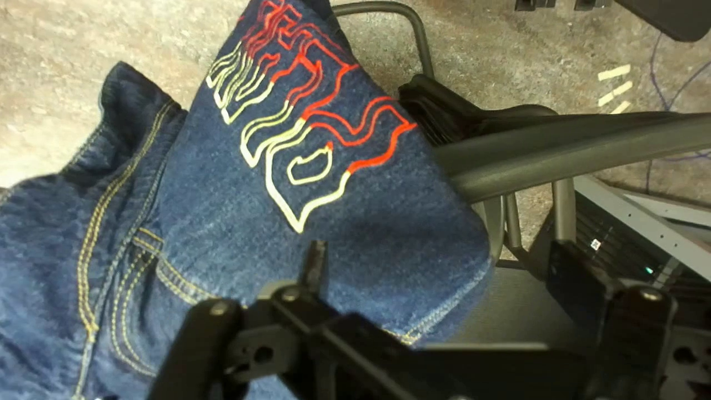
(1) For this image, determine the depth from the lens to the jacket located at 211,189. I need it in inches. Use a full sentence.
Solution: From the viewpoint of this photo, the jacket located at 211,189 is 8.5 inches away.
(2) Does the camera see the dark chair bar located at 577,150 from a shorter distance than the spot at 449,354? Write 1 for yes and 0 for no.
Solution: 0
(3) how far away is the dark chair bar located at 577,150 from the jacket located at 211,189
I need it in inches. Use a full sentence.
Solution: The estimated distance from the dark chair bar located at 577,150 to the jacket located at 211,189 is 7.7 inches.
